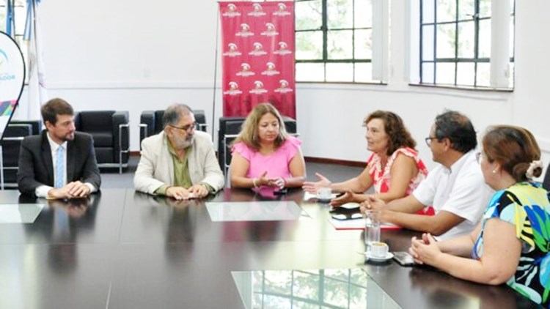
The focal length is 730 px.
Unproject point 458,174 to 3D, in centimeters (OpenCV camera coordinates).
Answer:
(83, 9, 333)

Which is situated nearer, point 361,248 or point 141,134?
point 361,248

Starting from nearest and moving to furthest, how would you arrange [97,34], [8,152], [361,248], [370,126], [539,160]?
[539,160] → [361,248] → [370,126] → [8,152] → [97,34]

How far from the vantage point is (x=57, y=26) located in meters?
10.8

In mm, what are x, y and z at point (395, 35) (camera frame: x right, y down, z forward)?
(1502, -1484, 9133)

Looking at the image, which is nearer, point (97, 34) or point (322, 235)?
point (322, 235)

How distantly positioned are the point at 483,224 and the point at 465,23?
5942 mm

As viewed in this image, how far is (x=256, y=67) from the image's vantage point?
10016 mm

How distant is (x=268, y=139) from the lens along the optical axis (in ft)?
15.3

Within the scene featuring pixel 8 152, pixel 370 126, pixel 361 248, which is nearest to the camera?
pixel 361 248

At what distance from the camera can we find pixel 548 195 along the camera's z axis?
8.24 feet

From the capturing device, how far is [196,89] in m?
11.1

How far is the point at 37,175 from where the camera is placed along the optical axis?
4.51 metres

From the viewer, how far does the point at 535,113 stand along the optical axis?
5.76m

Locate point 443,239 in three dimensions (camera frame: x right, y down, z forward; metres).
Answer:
(0.74, 0.37, 3.21)

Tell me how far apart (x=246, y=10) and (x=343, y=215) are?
270 inches

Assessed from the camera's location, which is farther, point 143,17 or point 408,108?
point 143,17

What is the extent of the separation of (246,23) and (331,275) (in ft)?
25.7

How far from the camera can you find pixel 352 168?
9906 mm

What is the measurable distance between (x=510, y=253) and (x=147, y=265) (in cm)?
130

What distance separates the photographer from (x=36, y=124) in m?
8.53

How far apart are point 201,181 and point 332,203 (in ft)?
3.00

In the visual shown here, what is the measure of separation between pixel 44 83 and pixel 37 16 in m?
0.84
